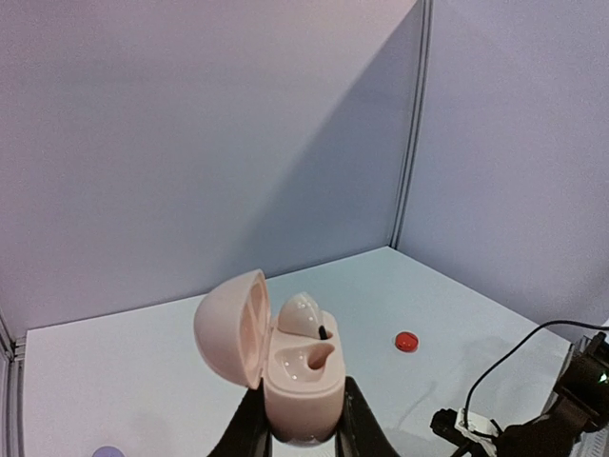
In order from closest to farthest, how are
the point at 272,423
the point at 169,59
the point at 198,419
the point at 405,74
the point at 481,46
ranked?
the point at 272,423, the point at 198,419, the point at 169,59, the point at 481,46, the point at 405,74

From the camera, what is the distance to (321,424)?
68 millimetres

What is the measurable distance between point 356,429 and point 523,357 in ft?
2.485

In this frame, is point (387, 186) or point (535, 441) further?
point (387, 186)

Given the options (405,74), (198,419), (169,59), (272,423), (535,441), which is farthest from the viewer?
(405,74)

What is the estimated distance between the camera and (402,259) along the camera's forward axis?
1.023 m

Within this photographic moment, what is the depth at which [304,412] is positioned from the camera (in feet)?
0.218

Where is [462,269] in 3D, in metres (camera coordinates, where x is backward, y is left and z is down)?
(-0.948, -0.516, 0.146)

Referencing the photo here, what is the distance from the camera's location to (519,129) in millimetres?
739

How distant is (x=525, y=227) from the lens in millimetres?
766

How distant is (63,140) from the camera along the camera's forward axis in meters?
0.447

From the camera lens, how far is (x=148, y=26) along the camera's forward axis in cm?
46.6

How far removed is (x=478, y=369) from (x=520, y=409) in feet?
0.430

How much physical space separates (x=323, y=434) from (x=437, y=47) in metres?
1.121

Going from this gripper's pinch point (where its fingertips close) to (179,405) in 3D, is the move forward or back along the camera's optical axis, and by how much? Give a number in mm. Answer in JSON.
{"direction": "forward", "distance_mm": 340}

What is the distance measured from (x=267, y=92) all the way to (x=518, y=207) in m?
0.736

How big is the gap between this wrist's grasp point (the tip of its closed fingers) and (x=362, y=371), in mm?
522

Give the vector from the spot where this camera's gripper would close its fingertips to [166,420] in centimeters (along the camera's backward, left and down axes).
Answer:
(-30.8, 20.5, 24.3)

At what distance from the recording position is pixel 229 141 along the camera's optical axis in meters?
0.655

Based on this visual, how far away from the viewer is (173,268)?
2.205 feet

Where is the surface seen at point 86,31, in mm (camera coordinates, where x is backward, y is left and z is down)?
(-401, 369, -329)

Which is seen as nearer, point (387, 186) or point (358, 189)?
point (358, 189)

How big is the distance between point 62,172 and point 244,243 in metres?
0.440

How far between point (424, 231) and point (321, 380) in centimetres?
106.8

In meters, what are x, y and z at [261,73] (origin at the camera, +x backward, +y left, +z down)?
(-0.639, 0.087, -0.322)

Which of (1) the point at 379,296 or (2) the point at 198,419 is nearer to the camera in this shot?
(2) the point at 198,419

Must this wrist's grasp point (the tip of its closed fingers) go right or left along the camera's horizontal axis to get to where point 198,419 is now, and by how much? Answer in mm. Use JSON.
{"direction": "left", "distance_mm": 157}
